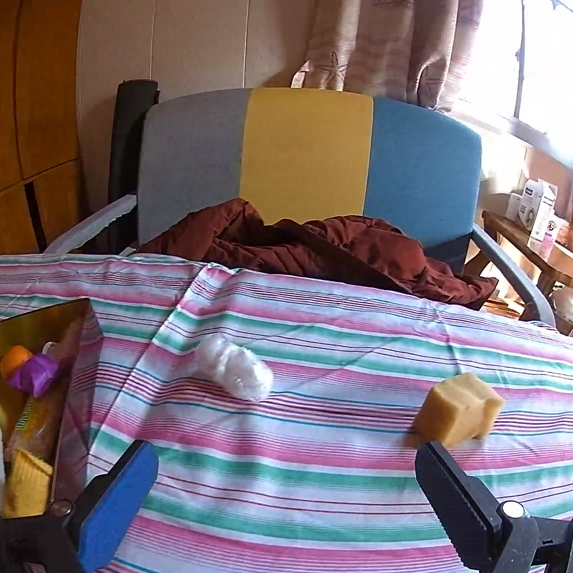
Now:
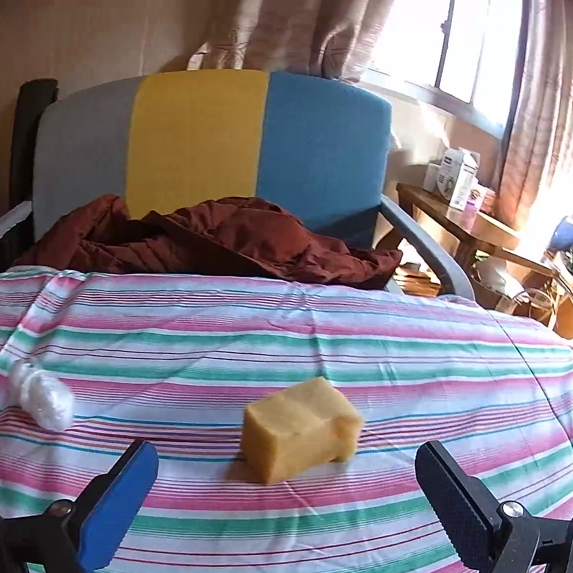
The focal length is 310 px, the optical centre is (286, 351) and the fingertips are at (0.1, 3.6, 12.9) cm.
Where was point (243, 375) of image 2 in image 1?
[403, 369]
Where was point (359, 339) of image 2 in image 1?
[481, 349]
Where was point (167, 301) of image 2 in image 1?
[326, 302]
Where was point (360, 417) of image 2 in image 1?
[502, 401]
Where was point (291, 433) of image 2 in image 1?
[465, 406]
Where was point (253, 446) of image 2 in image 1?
[431, 418]
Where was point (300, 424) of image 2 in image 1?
[469, 401]
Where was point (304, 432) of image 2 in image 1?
[471, 407]
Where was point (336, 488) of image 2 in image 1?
[477, 458]
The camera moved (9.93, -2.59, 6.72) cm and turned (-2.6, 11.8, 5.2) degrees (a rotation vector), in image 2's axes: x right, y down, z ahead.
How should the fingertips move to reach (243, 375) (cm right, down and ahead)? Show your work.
In image 1: (403, 369)
Lens distortion: too large to triangulate
Depth: about 27.5 cm
Right of the camera = (x - centre x) * depth / focal length = (243 - 286) * 27.5 / 310 = -3.8 cm
Down from the camera = (y - centre y) * depth / focal length = (375 - 351) * 27.5 / 310 = 2.1 cm
From the fingertips = (right, down, depth) - fingertips = (-3.8, 2.1, 27.5) - (0.1, 3.6, 12.9) = (-3.9, -1.5, 14.6) cm
Between the fingers? no
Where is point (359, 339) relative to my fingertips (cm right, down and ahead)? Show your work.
In image 1: (481, 349)
Lens distortion: too large to triangulate
Depth: about 33.3 cm
Right of the camera: about 8.1 cm
Down from the camera: about -1.4 cm
From the fingertips = (right, down, depth) - fingertips = (8.1, -1.4, 33.3) - (0.1, 3.6, 12.9) = (8.0, -5.0, 20.4) cm
Between the fingers? no
